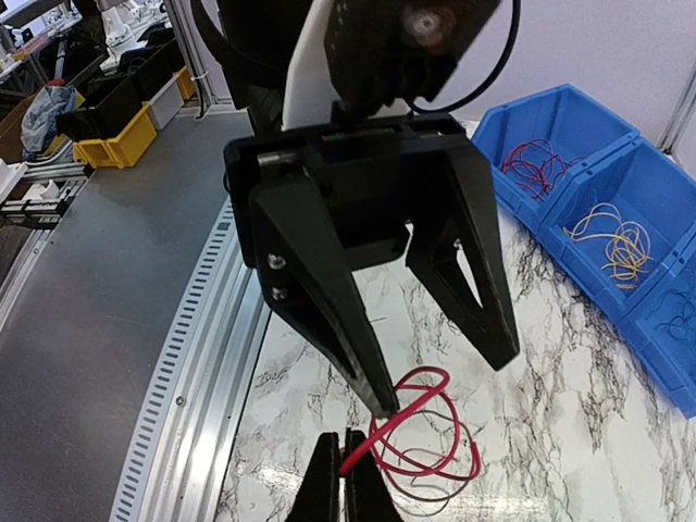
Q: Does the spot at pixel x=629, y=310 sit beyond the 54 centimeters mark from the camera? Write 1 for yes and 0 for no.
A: 0
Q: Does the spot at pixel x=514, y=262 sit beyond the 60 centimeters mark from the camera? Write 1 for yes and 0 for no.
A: 0
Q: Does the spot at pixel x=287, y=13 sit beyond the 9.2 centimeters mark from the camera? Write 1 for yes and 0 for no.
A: 1
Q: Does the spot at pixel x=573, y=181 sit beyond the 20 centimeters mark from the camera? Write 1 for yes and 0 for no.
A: 1
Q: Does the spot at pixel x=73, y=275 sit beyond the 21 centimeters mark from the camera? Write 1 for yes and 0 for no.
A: 1
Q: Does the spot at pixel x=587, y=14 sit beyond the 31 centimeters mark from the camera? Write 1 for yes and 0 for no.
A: 1
